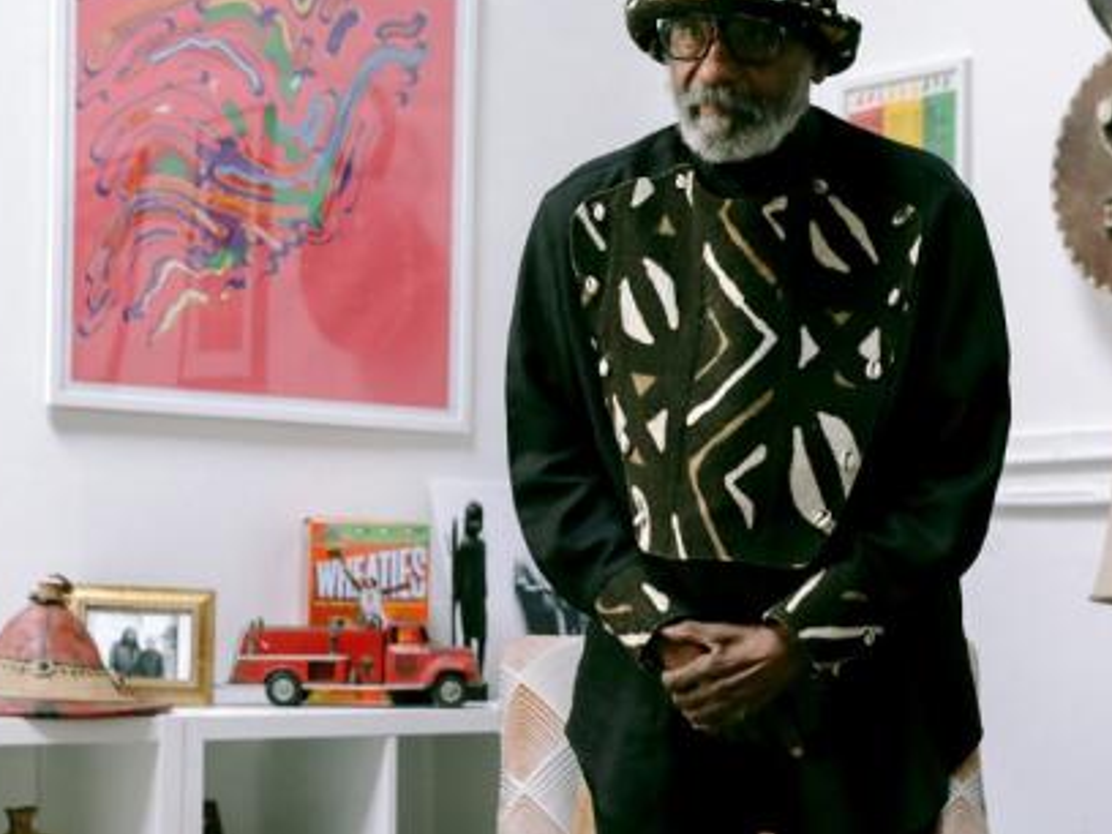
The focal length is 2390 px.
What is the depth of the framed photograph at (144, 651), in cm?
368.4
